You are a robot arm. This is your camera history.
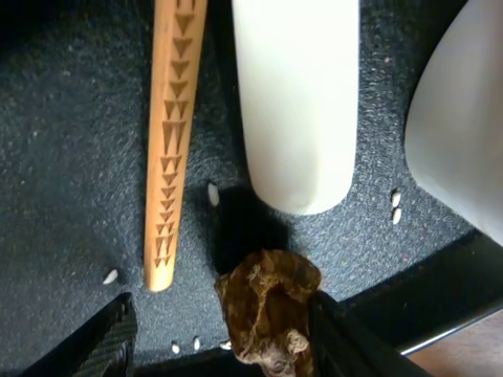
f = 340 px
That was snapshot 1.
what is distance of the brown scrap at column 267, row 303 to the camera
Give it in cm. It's about 9.1 cm away.
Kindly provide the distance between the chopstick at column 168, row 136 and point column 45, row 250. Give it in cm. It comes to 4.6 cm.
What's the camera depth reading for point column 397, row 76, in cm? Its depth is about 7.7 cm.
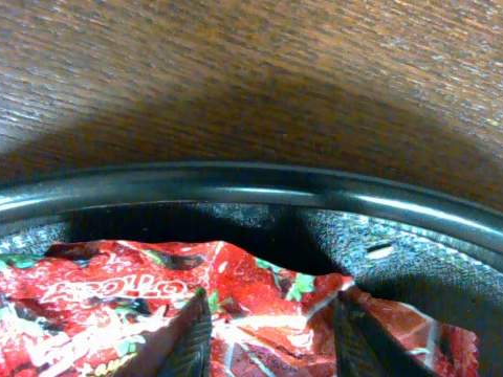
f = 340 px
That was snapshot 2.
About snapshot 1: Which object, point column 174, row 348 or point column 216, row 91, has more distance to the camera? Point column 174, row 348 is the farther one.
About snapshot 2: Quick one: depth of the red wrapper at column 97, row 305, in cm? Depth: 8.9 cm.
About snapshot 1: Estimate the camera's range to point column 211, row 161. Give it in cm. About 7.7 cm from the camera.
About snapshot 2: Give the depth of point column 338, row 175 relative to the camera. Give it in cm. About 7.5 cm from the camera.
